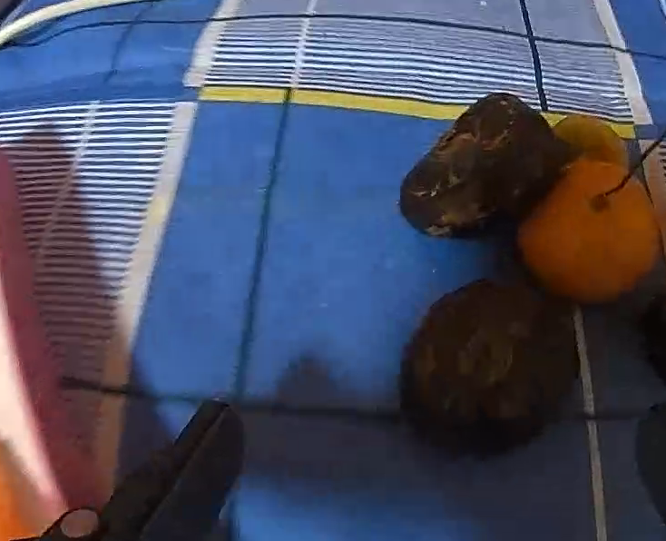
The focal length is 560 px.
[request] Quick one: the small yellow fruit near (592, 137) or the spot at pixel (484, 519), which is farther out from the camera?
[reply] My answer is the small yellow fruit near (592, 137).
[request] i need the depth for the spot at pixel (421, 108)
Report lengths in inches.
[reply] I'd estimate 7.5 in.
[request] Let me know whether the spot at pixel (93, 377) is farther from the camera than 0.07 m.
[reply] Yes
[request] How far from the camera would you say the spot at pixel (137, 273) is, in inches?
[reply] The depth is 6.5 in.
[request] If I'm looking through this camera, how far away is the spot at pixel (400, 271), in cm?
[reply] That's 16.2 cm.
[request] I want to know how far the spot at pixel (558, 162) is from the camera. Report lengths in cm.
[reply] 14.0 cm or so.
